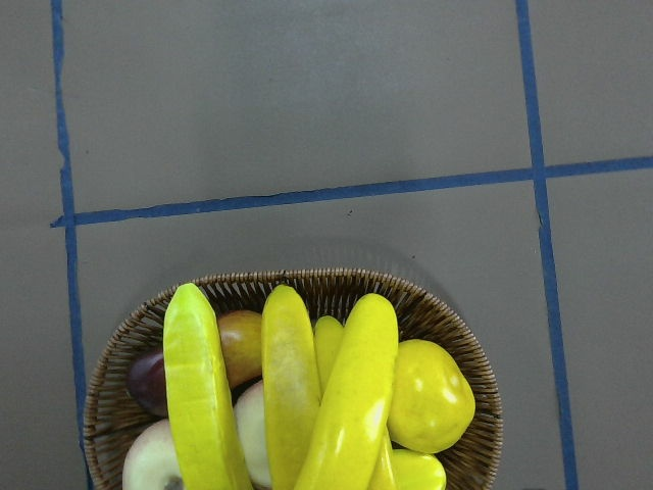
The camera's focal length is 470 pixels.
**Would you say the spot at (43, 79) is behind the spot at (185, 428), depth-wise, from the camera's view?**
Yes.

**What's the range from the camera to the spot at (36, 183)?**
41.0cm.

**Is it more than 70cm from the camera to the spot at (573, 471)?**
No.

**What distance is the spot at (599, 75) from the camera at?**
39.0cm.

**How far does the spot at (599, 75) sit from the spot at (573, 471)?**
32.7cm.

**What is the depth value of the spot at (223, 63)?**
40.5cm.

